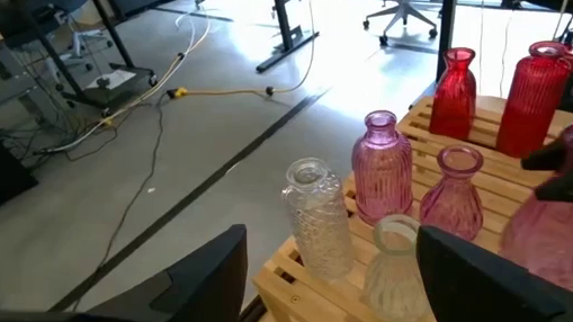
End to end, the red vase located at <544, 69> spans about 137 mm.
Measured from the camera, the ribbed pink vase located at <381, 151> is 354 mm away.
For the red vase located at <544, 69>, the width is 51 mm.
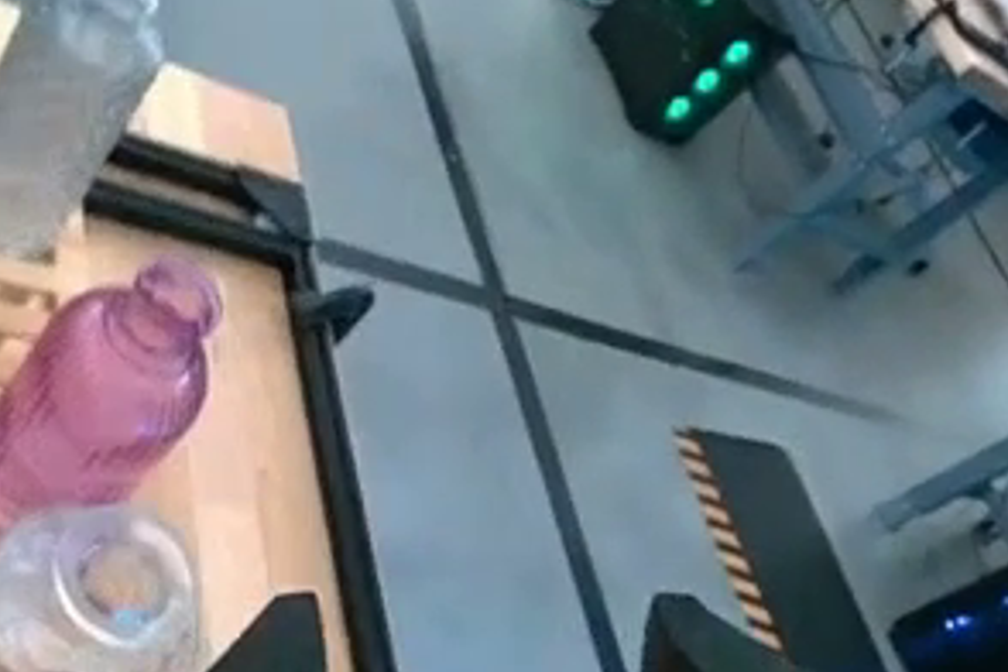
Measured from the camera, the pink vase located at <97, 402> is 376 mm away.
For the pink vase located at <97, 402>, the width is 56 mm.
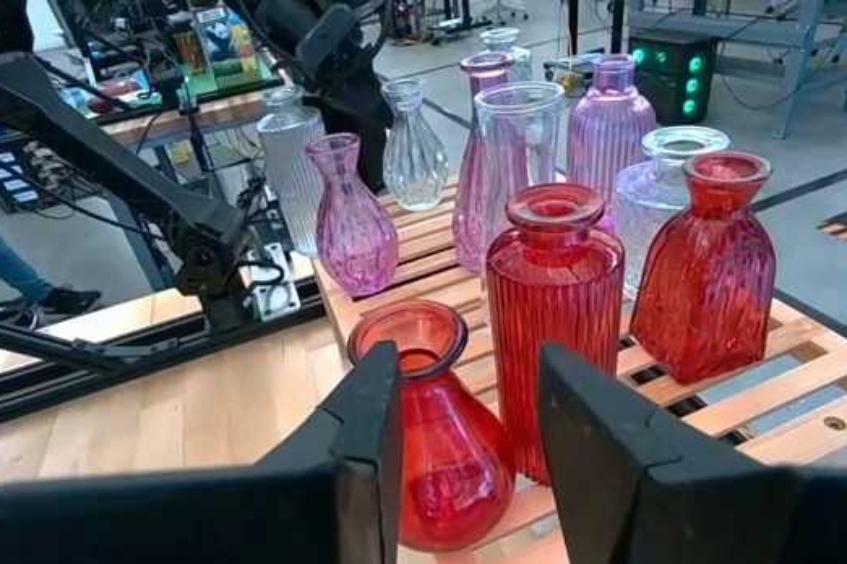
Measured from the camera, the small vase located at <460, 470> is 200 mm away.
